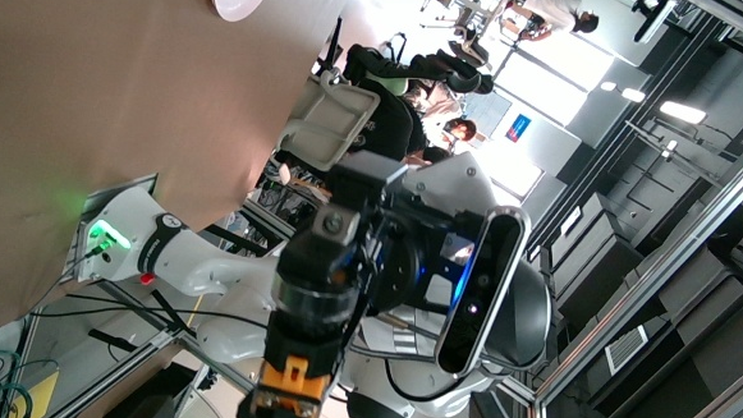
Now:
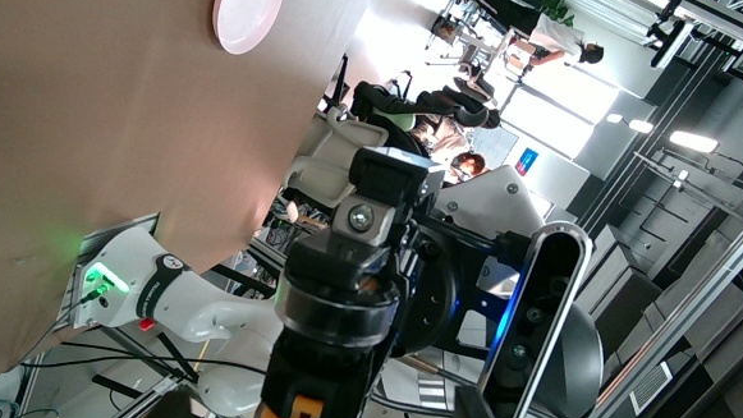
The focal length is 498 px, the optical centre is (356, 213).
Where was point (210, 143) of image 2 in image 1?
[206, 107]
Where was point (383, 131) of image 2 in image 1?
[374, 95]
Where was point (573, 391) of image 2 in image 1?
[522, 339]
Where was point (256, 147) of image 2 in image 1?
[250, 111]
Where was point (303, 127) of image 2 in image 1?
[296, 92]
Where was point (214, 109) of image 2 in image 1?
[210, 74]
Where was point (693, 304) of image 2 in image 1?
[661, 270]
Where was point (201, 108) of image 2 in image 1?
[198, 73]
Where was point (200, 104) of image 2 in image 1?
[197, 69]
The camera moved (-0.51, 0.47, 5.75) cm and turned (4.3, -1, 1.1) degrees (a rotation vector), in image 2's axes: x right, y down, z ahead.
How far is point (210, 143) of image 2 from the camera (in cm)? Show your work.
Same point in image 1: (206, 107)
Lens distortion: small
With the camera's turn undone = (206, 107) rotated by (-4.3, 1, -1.1) degrees = (216, 149)
Shift in x = 216 - 210 = 6 px, too small to triangulate
Depth by eye ≈ 108.8 cm
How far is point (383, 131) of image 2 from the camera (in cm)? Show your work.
Same point in image 1: (374, 95)
Lens distortion: small
With the camera's turn undone = (374, 95) rotated by (-4.3, 1, -1.1) degrees = (381, 133)
Shift in x = 381 - 383 = -2 px, too small to triangulate
Depth by eye ≈ 233.1 cm
